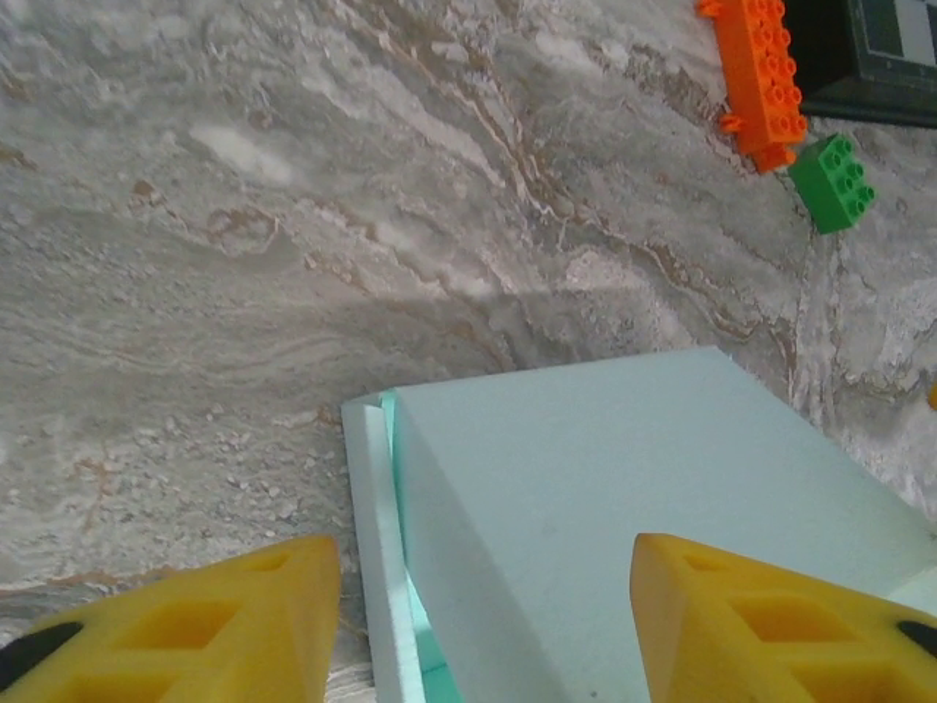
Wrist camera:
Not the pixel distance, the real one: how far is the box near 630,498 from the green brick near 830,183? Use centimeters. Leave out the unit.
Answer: 27.3
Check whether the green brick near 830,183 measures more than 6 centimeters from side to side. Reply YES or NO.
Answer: NO
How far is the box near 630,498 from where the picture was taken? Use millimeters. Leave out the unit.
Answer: 156
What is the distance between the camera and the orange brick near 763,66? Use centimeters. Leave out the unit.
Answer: 30.1
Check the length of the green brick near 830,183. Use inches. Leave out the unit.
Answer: 2.2
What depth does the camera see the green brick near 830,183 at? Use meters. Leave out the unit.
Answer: 0.327
